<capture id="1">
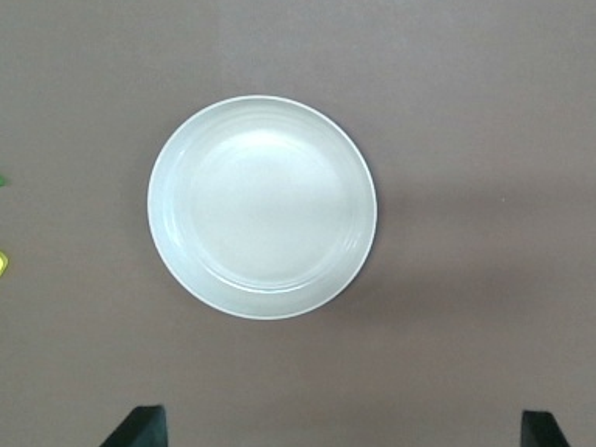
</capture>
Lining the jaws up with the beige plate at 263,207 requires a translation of 9.8 centimeters to the left and 1.3 centimeters up.
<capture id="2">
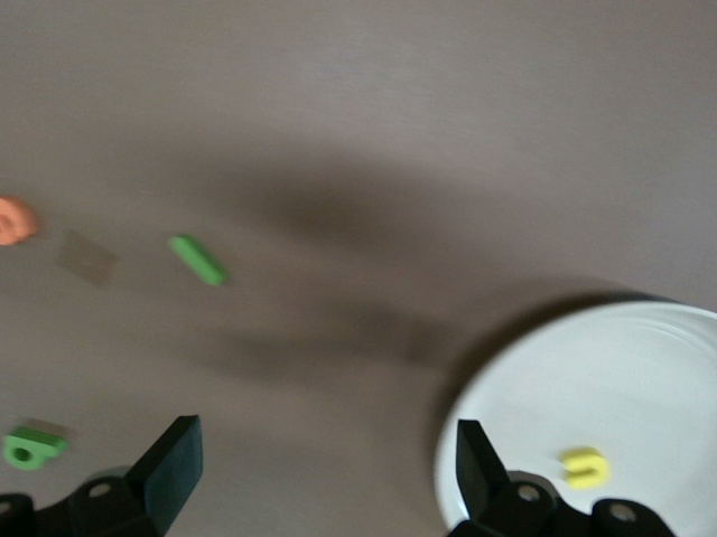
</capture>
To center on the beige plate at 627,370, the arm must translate right.
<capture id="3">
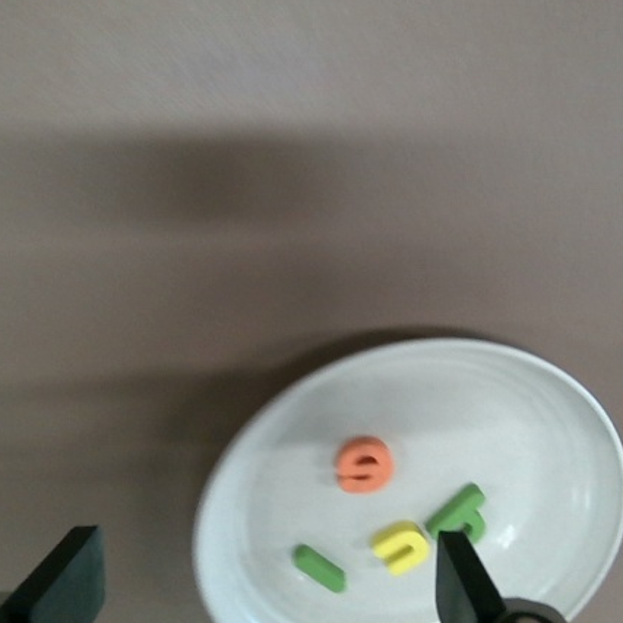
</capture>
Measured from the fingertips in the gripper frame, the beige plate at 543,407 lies 11.5 centimeters to the right, 1.7 centimeters up and 9.0 centimeters forward.
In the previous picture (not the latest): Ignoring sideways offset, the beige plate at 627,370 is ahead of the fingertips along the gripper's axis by 7.6 centimeters.
